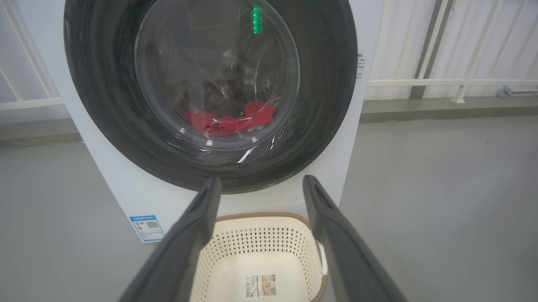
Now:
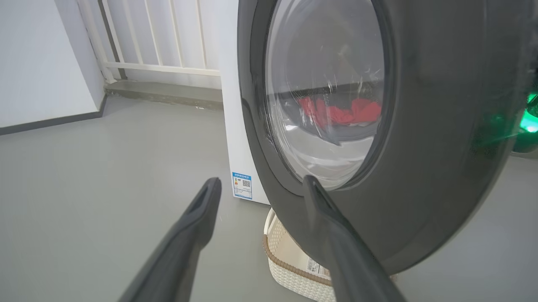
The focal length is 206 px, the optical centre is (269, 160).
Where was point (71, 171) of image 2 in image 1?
out of view
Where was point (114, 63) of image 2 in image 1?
out of view
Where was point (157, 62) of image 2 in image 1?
[15, 98]
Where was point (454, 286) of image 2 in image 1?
[379, 259]
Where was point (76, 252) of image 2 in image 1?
out of view
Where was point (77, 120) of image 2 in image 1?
out of view
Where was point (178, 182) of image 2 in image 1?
[65, 247]
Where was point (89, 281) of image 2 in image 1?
out of view
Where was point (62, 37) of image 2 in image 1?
out of view
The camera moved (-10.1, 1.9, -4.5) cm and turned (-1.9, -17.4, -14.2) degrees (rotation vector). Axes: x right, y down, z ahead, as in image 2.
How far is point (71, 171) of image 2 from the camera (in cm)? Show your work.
In image 1: out of view, so can't triangulate
Estimated depth ≈ 84.8 cm
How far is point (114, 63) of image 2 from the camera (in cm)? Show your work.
In image 1: out of view, so can't triangulate
Estimated depth ≈ 134.3 cm
